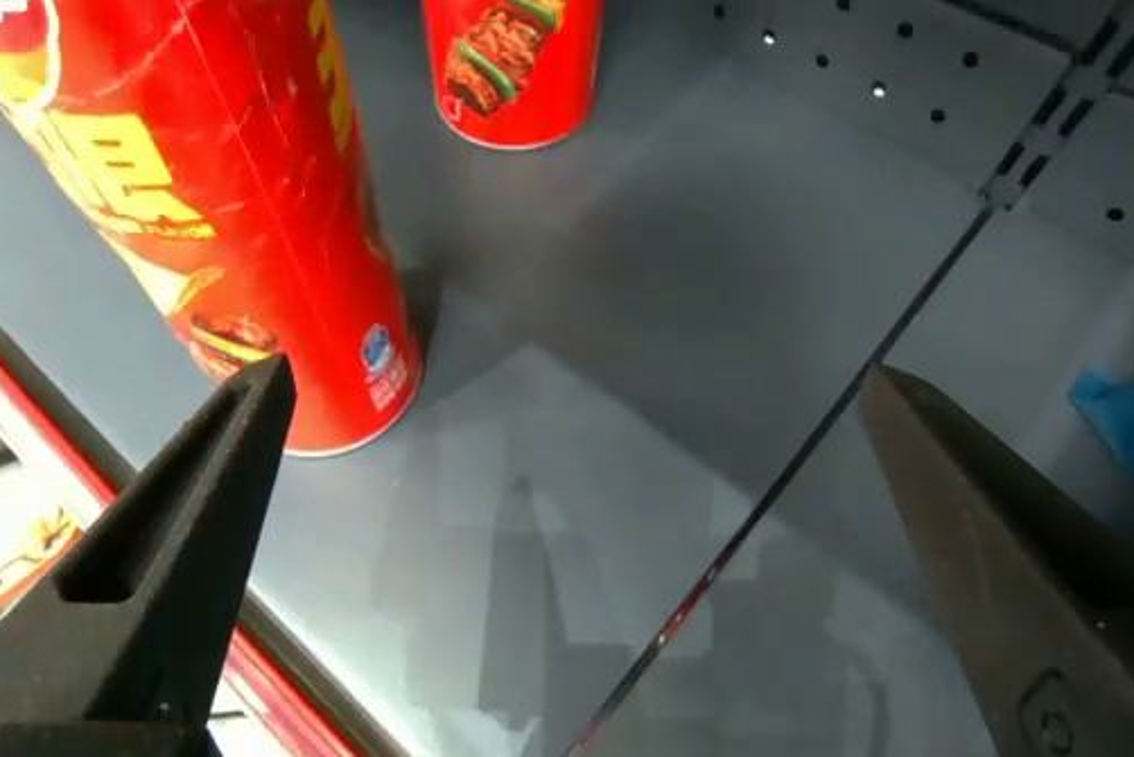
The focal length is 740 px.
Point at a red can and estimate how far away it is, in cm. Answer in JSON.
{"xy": [175, 98], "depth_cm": 12.3}
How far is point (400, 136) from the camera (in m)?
0.33
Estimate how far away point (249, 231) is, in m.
0.15
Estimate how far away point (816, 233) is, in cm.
29.2
